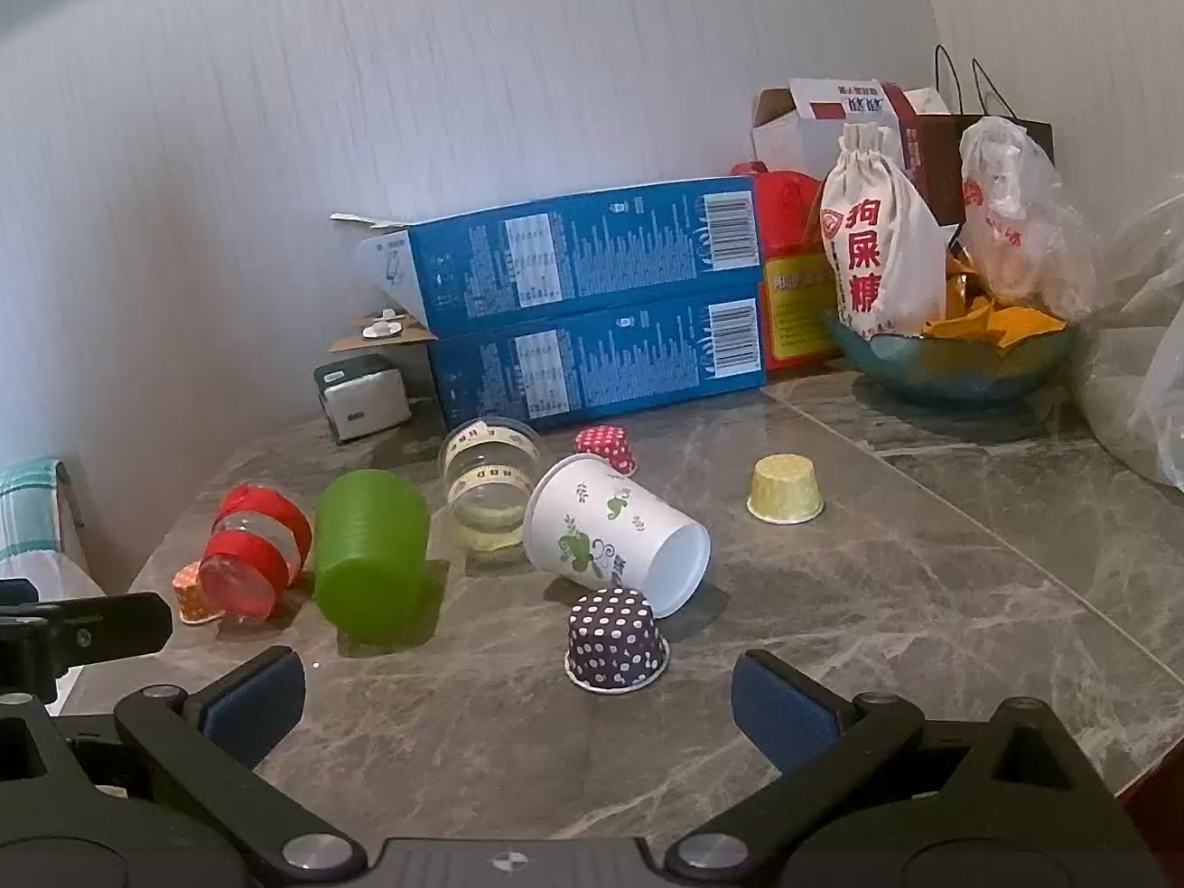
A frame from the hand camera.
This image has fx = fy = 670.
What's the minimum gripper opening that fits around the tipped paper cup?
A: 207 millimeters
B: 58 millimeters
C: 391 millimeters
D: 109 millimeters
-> B
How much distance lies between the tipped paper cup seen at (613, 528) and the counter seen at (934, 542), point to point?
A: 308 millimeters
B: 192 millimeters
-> B
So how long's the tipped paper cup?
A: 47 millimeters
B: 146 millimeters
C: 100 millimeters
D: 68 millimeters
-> C
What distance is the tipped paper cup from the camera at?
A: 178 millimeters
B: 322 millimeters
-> B
